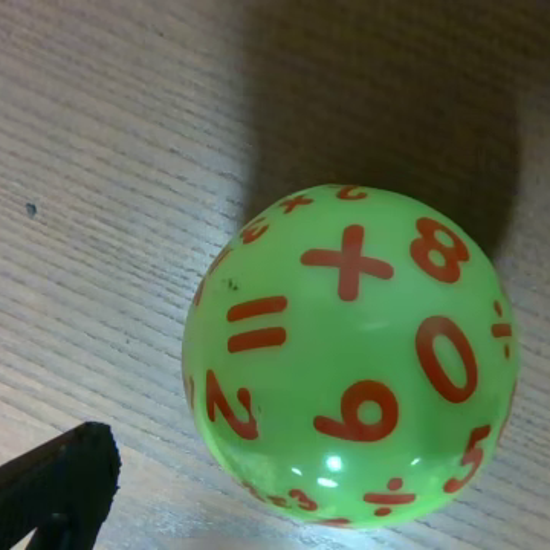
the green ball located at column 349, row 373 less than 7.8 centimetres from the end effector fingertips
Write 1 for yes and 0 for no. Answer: 1
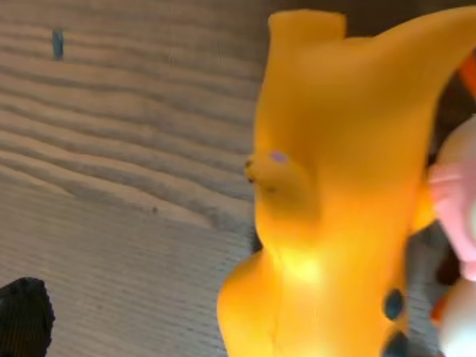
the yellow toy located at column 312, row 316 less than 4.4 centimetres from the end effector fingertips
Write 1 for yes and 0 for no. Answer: 0
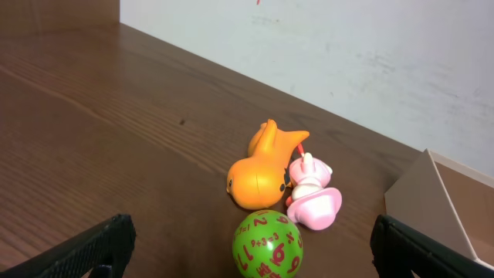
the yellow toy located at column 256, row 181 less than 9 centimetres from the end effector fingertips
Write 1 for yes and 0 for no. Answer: 0
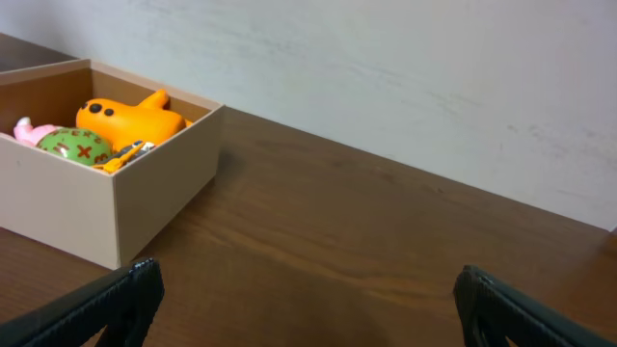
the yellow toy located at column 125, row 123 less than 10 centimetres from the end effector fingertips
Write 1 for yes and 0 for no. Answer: 0
